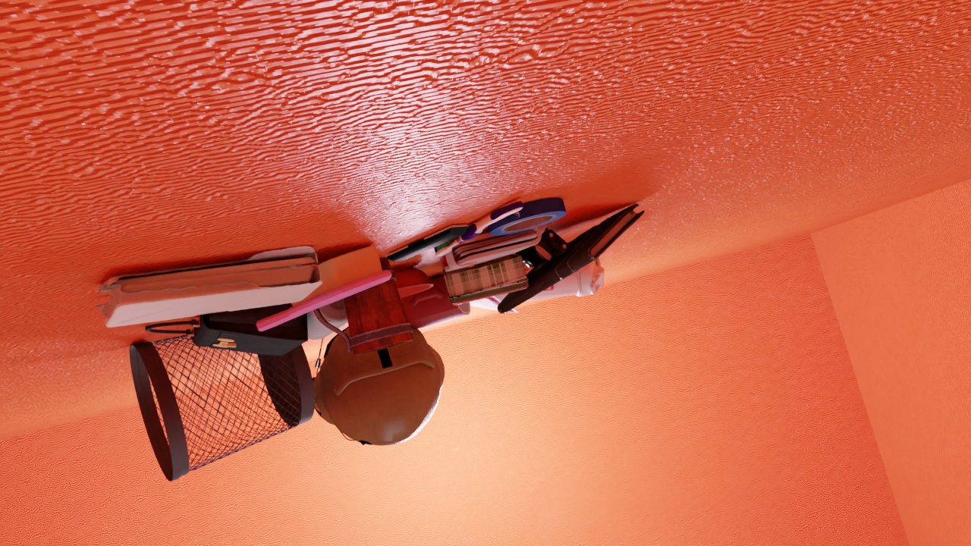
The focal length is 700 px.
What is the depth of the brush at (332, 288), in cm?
83.0
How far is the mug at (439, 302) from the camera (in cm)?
121.1
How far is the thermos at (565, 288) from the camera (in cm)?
132.3
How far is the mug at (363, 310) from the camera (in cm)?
90.3
